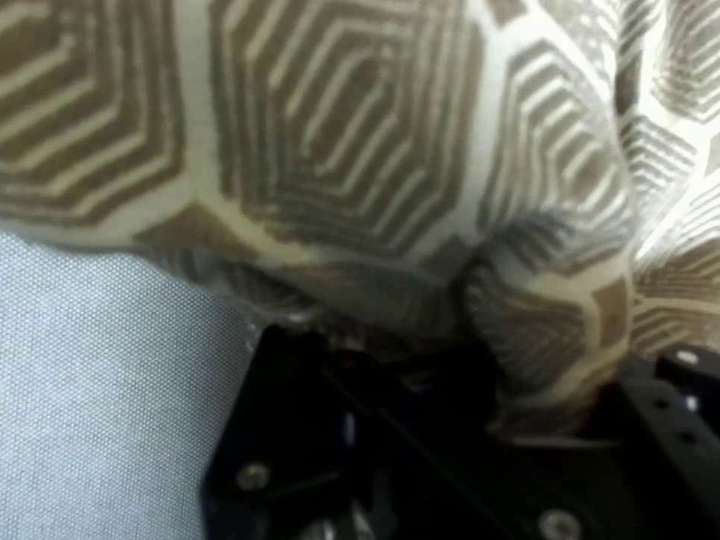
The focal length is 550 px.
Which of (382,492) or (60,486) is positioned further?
(60,486)

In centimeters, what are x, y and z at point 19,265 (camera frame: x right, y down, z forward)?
(-11.6, -0.1, 20.0)

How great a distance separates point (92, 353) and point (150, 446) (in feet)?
0.138

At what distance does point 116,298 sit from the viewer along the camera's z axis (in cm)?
21.4

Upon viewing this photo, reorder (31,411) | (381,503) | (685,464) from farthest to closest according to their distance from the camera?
(31,411), (381,503), (685,464)

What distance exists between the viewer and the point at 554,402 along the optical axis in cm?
9.8

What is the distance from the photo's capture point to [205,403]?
9.01 inches

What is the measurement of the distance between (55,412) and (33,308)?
3.8 centimetres

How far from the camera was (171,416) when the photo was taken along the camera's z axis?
0.223 m

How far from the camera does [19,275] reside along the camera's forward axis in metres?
0.200

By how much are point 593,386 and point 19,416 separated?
19.1 centimetres

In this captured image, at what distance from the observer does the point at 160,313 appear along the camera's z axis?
22.1cm

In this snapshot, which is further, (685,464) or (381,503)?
(381,503)

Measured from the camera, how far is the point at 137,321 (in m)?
0.217

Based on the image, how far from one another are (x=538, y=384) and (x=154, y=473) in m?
0.176

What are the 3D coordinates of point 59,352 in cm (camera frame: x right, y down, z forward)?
(-10.6, 2.9, 20.6)

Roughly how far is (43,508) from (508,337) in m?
0.190

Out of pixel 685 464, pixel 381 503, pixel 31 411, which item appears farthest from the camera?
pixel 31 411

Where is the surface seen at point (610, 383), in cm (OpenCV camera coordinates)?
(4.8, 2.2, 10.1)

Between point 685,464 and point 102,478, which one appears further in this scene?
point 102,478

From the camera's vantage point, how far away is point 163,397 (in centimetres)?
22.2

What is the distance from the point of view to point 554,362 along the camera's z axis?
97 millimetres

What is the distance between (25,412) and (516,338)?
182mm
